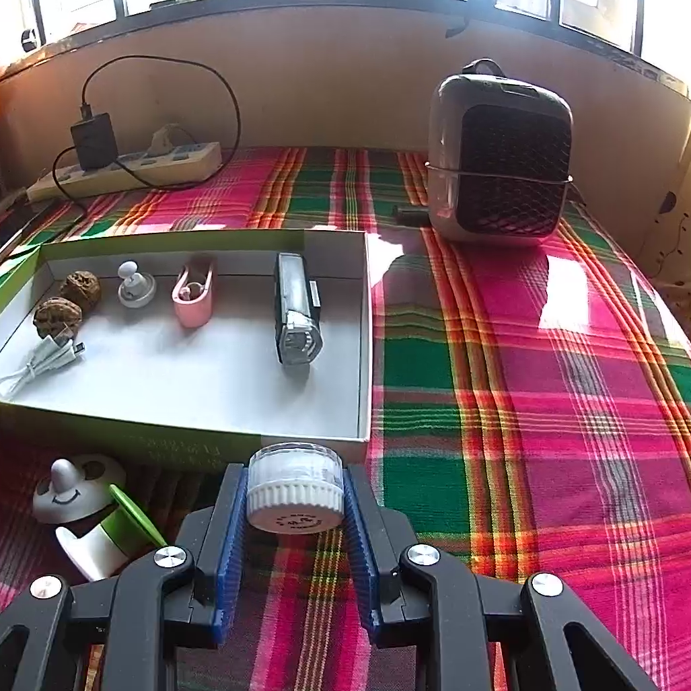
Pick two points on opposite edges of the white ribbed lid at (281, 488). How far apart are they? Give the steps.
True size ≈ 2.6 cm
Opposite edges: (246, 488), (344, 488)
Size in pixels = 344 − 246 = 98 px
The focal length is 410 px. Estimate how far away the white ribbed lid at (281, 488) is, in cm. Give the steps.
Depth = focal length × true size / size in pixels = 410 × 2.6 / 98 = 10.9 cm
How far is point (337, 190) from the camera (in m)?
0.373
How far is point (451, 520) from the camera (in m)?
0.150
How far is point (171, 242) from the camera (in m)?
0.254
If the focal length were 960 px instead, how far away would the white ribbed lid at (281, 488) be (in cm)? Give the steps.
Depth = focal length × true size / size in pixels = 960 × 2.6 / 98 = 25.5 cm
